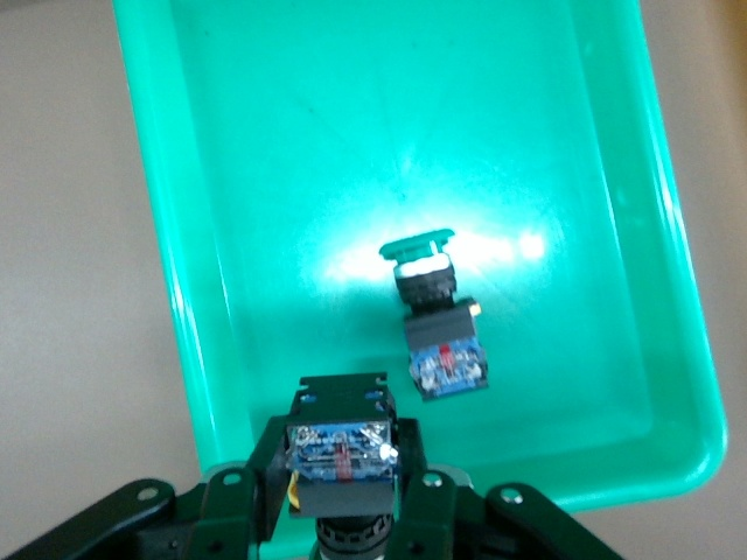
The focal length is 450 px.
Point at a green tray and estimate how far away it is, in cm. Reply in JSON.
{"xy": [315, 131], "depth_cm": 24.9}
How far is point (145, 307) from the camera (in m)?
0.25
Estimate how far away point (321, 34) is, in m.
0.25
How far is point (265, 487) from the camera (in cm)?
12.3
